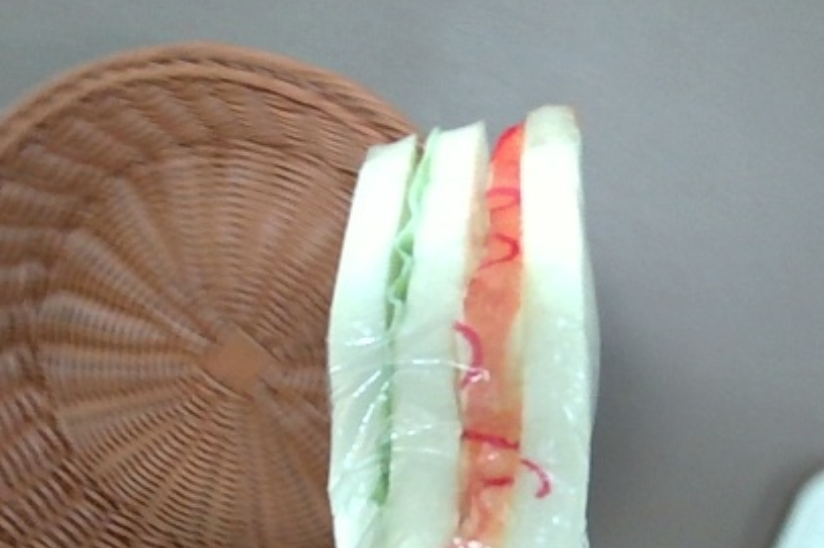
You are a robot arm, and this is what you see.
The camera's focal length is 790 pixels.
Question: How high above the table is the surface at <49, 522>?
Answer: 1.4 in

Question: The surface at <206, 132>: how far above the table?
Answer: 0.8 in

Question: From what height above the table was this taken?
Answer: 16.0 in

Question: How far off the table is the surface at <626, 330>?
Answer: 0.0 in

